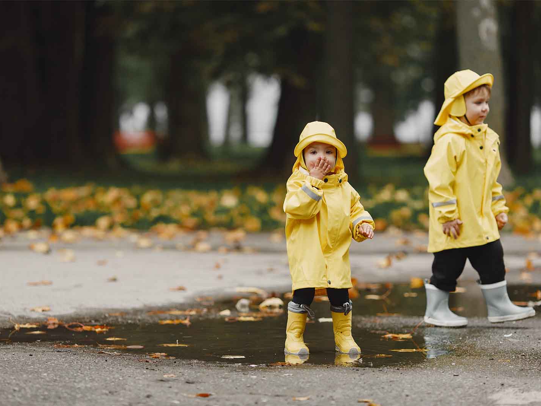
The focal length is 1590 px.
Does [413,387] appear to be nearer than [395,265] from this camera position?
Yes

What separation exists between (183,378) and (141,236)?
11.9 metres

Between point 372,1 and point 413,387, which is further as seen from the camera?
point 372,1

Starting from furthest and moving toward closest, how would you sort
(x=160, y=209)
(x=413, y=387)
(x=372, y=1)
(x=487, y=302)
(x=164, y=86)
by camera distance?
(x=164, y=86) > (x=372, y=1) > (x=160, y=209) > (x=487, y=302) > (x=413, y=387)

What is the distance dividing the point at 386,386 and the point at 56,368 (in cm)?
169

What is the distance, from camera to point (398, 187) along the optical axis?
3020 cm

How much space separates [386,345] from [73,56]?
2930cm

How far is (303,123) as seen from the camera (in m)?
36.6

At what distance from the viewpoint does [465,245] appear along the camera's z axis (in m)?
10.2

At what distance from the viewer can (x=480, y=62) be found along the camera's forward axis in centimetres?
2542

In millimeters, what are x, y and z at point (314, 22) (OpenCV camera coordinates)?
(881, -3638, 32011)

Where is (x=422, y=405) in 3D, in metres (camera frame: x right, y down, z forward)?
(0.65, 0.87, 6.82)

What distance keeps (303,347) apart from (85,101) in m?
31.0

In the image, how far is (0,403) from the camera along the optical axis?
679cm

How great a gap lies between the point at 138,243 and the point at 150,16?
16815 millimetres

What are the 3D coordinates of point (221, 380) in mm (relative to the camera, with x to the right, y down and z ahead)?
(-231, 842, 7554)

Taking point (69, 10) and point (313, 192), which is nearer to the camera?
point (313, 192)

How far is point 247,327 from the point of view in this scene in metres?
10.2

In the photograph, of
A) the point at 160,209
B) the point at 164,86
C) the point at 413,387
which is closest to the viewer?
the point at 413,387

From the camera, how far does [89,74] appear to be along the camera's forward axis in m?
39.1

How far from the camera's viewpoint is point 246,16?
3309 cm

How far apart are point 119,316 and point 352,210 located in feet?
7.96

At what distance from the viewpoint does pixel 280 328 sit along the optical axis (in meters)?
10.1
